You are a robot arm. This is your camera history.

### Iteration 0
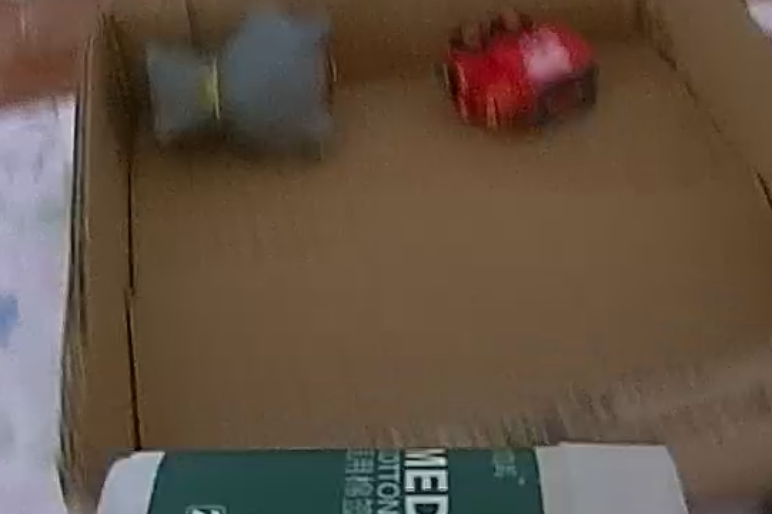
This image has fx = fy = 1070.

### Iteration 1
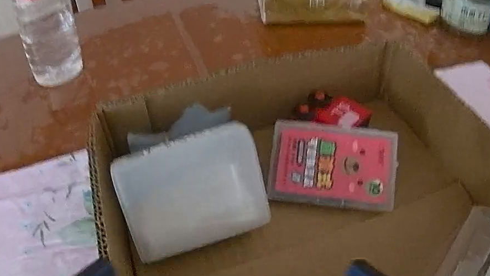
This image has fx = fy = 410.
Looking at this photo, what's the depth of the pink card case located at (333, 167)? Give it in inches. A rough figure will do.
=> 11
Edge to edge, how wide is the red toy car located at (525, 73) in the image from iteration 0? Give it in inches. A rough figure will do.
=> 2
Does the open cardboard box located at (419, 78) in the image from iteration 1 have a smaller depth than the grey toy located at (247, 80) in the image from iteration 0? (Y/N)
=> Y
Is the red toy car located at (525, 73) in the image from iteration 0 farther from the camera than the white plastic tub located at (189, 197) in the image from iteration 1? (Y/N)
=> Y
